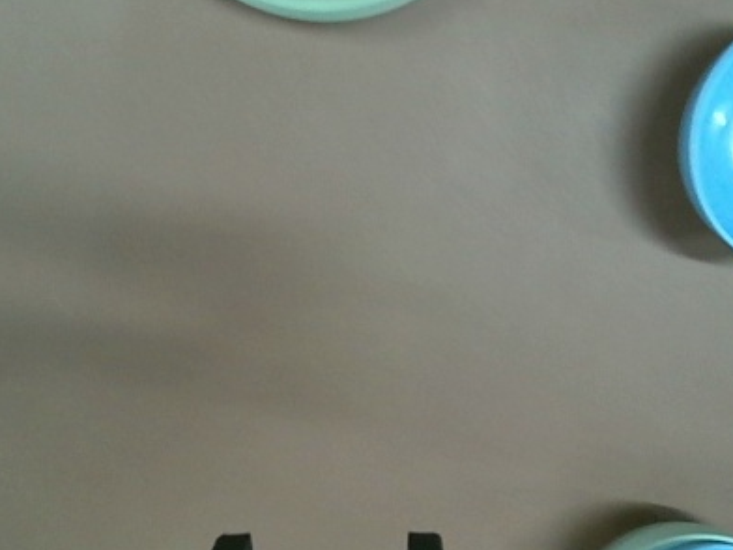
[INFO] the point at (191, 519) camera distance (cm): 44.7
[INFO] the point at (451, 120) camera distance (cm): 41.4
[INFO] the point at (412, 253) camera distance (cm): 42.5
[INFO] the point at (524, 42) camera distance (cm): 40.8
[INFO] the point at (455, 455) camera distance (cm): 44.6
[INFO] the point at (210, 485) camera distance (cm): 44.4
